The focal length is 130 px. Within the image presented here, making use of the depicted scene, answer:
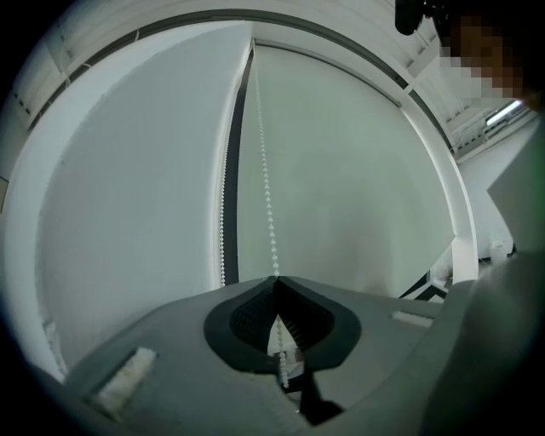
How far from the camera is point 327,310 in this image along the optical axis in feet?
0.19

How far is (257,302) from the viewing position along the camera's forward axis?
74 mm

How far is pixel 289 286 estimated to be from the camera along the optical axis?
0.08 meters

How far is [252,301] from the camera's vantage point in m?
0.07

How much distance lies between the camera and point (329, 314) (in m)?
0.05

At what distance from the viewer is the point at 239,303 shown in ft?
0.20

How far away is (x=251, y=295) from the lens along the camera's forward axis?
0.238 ft

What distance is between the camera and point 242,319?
5.9 centimetres
